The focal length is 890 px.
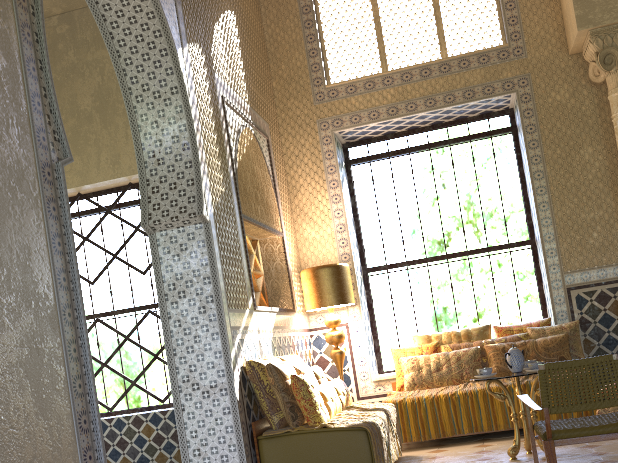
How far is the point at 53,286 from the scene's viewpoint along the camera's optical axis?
557 centimetres

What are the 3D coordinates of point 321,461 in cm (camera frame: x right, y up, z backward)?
(14, -244, -924)

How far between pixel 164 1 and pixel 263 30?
5.50 m

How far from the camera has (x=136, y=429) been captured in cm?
1446

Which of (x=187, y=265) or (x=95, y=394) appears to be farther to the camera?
(x=187, y=265)

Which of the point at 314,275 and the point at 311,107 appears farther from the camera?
the point at 311,107

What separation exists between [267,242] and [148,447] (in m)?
4.28

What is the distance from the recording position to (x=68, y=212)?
5932 mm

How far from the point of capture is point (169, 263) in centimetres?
939

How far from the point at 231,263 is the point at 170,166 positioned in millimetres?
1325

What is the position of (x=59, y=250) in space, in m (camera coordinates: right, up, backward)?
(-1.64, -0.12, -5.75)

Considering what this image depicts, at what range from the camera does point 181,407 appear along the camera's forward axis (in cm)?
920

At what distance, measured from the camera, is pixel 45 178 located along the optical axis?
5.77m

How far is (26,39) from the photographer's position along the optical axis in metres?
5.91

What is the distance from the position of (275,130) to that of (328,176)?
1.11 metres

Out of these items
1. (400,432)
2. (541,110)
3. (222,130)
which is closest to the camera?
(222,130)

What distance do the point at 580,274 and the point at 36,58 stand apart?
9.64 metres

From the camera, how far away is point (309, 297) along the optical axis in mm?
13089

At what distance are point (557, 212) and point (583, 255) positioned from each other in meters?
0.74

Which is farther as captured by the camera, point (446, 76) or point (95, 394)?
point (446, 76)

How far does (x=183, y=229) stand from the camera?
30.9ft

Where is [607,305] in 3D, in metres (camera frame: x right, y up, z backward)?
(4.38, -1.11, -13.33)

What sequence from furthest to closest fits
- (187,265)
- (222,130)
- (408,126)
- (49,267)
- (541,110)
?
(408,126) → (541,110) → (222,130) → (187,265) → (49,267)
